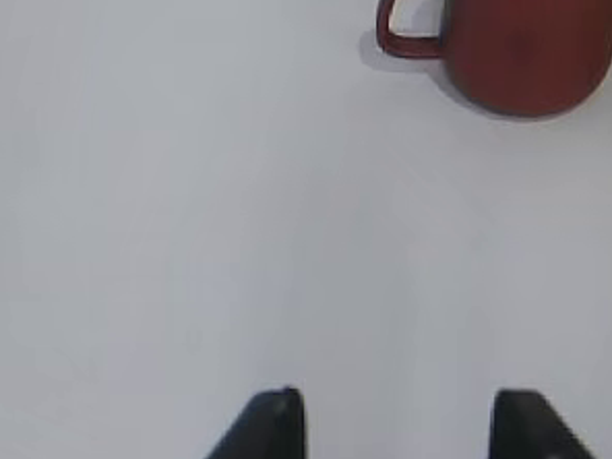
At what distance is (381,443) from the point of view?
1.268ft

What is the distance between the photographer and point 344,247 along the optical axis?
0.452 m

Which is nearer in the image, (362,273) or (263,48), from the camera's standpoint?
(362,273)

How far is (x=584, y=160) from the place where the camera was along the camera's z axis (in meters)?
0.484

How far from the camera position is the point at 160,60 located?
54.5cm

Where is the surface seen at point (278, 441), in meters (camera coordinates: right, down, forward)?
(-0.003, 0.021, 0.103)

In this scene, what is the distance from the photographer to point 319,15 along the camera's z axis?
1.865 feet

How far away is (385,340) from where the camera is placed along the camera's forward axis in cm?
41.8

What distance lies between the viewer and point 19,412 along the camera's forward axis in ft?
1.323

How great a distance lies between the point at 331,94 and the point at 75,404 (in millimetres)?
208

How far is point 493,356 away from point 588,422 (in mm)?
45

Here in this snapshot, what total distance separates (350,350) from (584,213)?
0.131 metres

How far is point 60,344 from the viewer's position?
424 millimetres

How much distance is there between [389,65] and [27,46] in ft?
0.638

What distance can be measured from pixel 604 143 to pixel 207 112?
0.199m

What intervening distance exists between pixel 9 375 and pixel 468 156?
0.749 feet

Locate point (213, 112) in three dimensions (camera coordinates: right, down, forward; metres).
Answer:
(-0.046, -0.059, 0.515)

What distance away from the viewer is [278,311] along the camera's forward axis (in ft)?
1.412

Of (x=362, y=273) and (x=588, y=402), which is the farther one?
(x=362, y=273)

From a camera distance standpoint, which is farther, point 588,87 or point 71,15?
point 71,15

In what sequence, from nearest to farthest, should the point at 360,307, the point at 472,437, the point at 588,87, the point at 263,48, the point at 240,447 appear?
the point at 240,447 → the point at 472,437 → the point at 360,307 → the point at 588,87 → the point at 263,48

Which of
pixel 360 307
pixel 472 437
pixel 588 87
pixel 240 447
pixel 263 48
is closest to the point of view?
pixel 240 447

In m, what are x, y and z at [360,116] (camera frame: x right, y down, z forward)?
(0.028, -0.057, 0.510)
